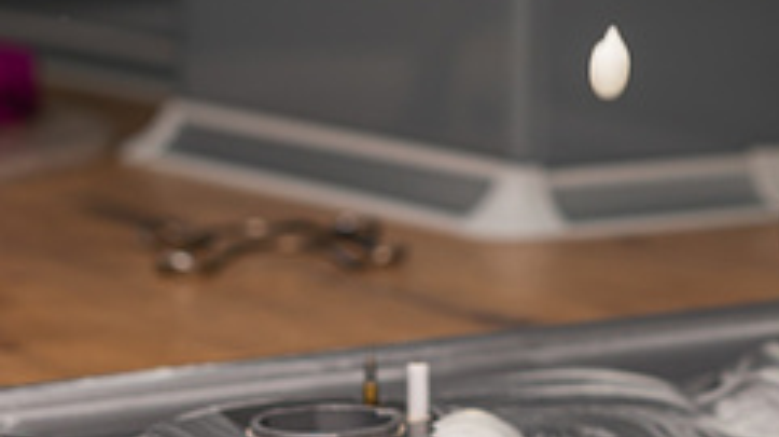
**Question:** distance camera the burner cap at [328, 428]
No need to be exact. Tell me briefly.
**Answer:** It's roughly 1.3 metres from the lens.

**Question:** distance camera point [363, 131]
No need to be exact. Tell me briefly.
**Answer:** It's roughly 2.0 metres from the lens.

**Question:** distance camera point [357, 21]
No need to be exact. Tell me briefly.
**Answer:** It's roughly 2.0 metres from the lens.

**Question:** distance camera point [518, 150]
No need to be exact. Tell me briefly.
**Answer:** It's roughly 1.8 metres from the lens.

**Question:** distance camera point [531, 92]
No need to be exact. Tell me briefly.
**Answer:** It's roughly 1.8 metres from the lens.

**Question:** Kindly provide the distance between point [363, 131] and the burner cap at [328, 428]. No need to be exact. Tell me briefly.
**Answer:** Around 0.7 metres.

